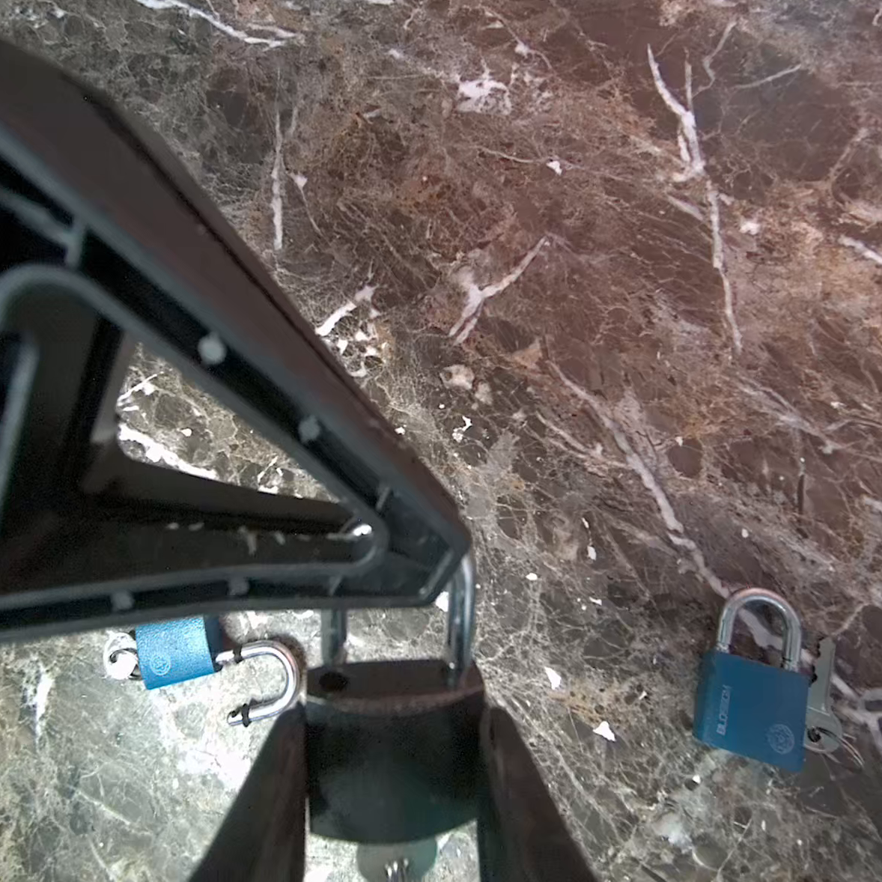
The gap between the jaw tips and the blue padlock at (749, 721) is about 18 cm.
Looking at the small silver key and the dark padlock at (394, 764), the one closer to the robot's fingers is the dark padlock.
